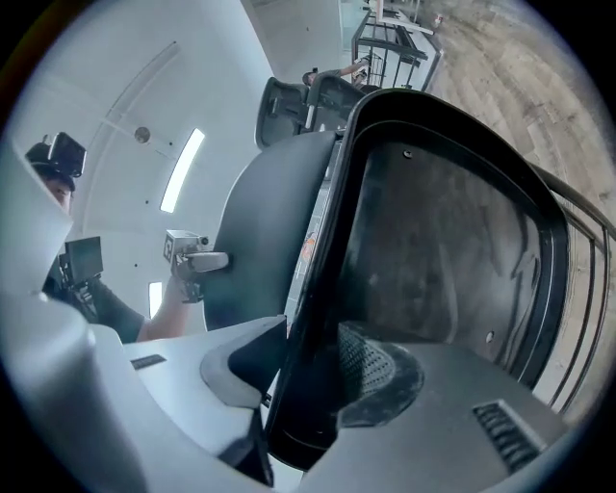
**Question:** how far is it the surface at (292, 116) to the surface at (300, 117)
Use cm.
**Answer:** 3.6 cm

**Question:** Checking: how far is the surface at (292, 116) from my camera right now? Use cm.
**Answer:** 47.8 cm

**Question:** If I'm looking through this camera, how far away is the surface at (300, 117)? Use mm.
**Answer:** 488 mm

